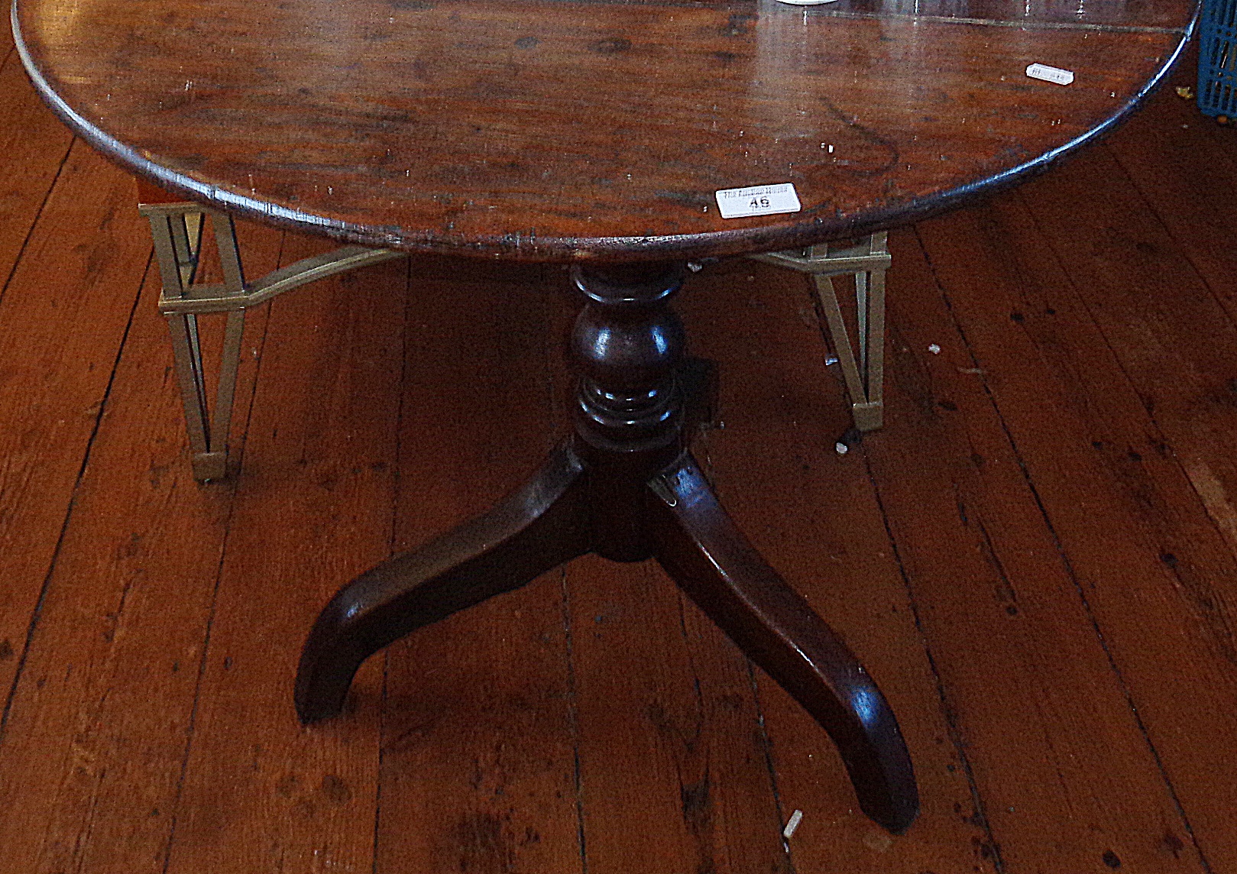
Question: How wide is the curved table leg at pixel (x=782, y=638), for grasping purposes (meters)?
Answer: Around 0.05 meters, I'd say.

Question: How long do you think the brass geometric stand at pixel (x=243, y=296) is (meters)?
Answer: I'd guess 0.59 meters.

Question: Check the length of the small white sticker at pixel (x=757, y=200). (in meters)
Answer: It's about 0.04 meters long.

